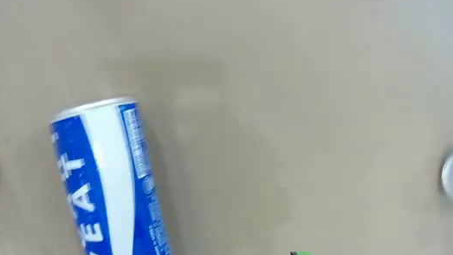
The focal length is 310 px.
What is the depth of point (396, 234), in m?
0.251
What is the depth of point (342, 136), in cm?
22.6
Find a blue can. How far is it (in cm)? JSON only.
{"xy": [99, 141], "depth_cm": 15.5}
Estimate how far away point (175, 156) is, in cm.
21.3
